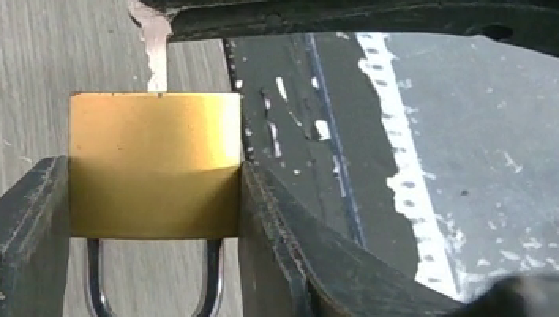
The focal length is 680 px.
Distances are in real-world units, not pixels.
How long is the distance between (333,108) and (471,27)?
0.815 feet

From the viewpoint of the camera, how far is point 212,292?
0.531ft

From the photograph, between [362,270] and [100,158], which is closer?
[362,270]

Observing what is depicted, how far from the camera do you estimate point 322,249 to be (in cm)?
9.9

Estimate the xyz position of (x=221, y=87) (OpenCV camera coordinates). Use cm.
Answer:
(-3.1, -3.8, 36.0)

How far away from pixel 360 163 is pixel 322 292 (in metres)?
0.33

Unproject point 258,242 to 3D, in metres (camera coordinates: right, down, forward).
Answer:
(-0.004, 0.013, 0.112)

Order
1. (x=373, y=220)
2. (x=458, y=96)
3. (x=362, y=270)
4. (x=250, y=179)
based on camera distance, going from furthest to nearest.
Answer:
(x=458, y=96), (x=373, y=220), (x=250, y=179), (x=362, y=270)

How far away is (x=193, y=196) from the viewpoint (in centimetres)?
14.4

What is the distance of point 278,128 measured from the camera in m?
0.38

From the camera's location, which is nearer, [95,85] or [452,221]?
[95,85]

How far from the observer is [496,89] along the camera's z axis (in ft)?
1.70

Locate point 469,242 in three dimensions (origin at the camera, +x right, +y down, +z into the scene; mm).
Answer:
(111, 49, 441)

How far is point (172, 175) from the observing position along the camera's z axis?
5.59 inches

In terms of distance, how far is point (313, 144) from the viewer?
38.8 centimetres

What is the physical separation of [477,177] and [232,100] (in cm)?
35.2

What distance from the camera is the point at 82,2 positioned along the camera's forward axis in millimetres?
321

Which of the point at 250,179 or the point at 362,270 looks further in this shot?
the point at 250,179

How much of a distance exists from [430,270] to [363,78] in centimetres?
11.8

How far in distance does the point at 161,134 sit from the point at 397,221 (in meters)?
0.28

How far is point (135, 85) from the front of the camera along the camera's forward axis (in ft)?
1.07

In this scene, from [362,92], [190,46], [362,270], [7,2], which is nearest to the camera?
[362,270]

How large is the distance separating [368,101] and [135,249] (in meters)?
0.19
